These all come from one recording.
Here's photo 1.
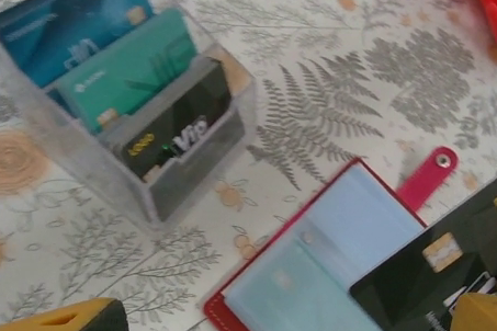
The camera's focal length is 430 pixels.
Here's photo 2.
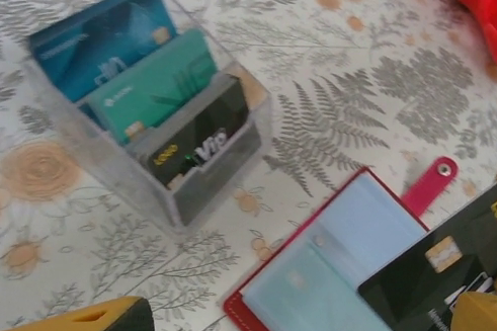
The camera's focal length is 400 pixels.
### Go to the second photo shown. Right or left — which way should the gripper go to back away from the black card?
left

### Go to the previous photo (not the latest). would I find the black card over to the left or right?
right

